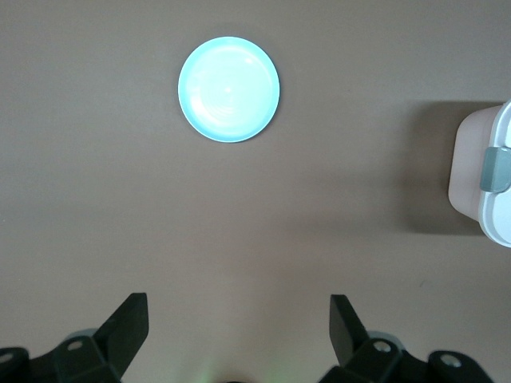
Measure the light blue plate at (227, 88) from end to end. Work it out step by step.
Physical size: about 18.6 cm
Opposite edges: (228, 37), (228, 142)
Apparent size = 142 - 37 = 105 px
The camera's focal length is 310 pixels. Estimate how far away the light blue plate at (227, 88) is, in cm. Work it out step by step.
Depth = focal length * physical size / apparent size = 310 * 18.6 / 105 = 54.9 cm
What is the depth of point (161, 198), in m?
0.620
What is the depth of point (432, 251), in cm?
62.4
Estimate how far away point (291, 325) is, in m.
0.664
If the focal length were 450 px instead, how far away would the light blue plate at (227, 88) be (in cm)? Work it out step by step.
Depth = focal length * physical size / apparent size = 450 * 18.6 / 105 = 79.7 cm
